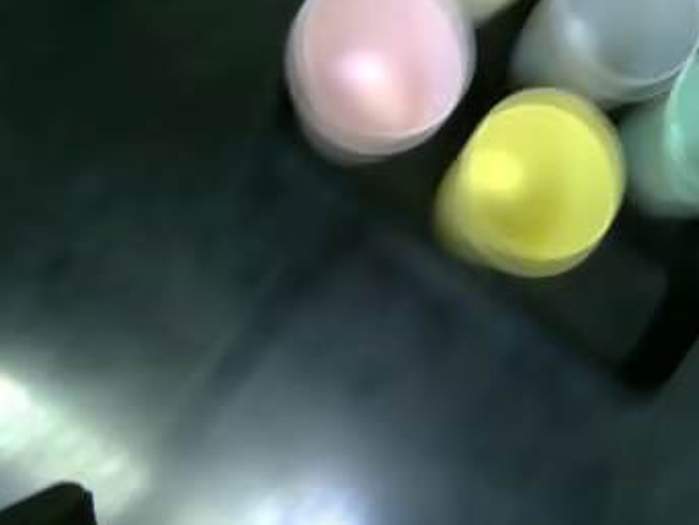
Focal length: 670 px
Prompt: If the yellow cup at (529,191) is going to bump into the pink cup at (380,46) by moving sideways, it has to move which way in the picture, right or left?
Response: left

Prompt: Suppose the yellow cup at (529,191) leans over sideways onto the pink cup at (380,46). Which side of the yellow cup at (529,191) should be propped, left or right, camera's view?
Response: left

